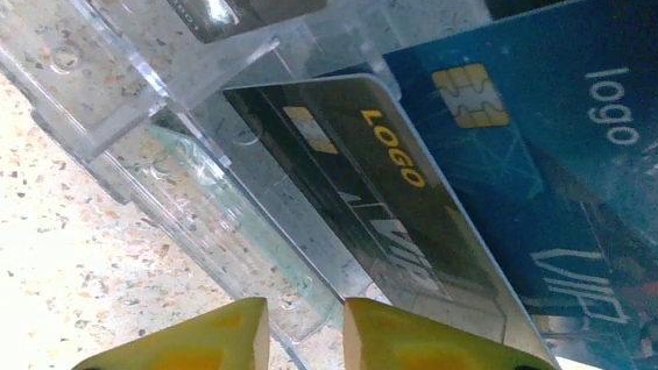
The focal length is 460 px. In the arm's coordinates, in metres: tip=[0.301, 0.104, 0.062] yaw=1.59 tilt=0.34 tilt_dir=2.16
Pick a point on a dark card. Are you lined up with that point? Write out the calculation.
Dark card: pixel (380, 205)
Spot straight below the gripper: (257, 220)
Offset right in the image ≈ 0.013 m
Offset up in the image ≈ 0.026 m
Image right, in the arm's axes = (cos(yaw), sin(yaw)) = (cos(1.59), sin(1.59)) = (-0.019, 1.000)
Image up, in the arm's axes = (-sin(yaw), cos(yaw)) = (-1.000, -0.019)
Move = offset right × image right + offset up × image up = 0.013 × (-0.019, 1.000) + 0.026 × (-1.000, -0.019) = (-0.026, 0.013) m
New position = tip + move = (0.301, 0.104) + (-0.026, 0.013) = (0.275, 0.117) m
Length of the move = √((-0.026)² + 0.013²) = 0.029 m
Lined up (within 0.02 m)? 0.029 ≥ 0.02, so no
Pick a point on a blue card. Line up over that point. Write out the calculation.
Blue card: pixel (543, 158)
Spot straight below the gripper: (257, 220)
Offset right in the image ≈ 0.029 m
Offset up in the image ≈ 0.039 m
Image right, in the arm's axes = (cos(yaw), sin(yaw)) = (cos(1.59), sin(1.59)) = (-0.019, 1.000)
Image up, in the arm's axes = (-sin(yaw), cos(yaw)) = (-1.000, -0.019)
Move = offset right × image right + offset up × image up = 0.029 × (-0.019, 1.000) + 0.039 × (-1.000, -0.019) = (-0.040, 0.028) m
New position = tip + move = (0.301, 0.104) + (-0.040, 0.028) = (0.261, 0.132) m
Length of the move = √((-0.040)² + 0.028²) = 0.049 m
Lined up to begin with (within 0.02 m)? 0.049 ≥ 0.02, so no
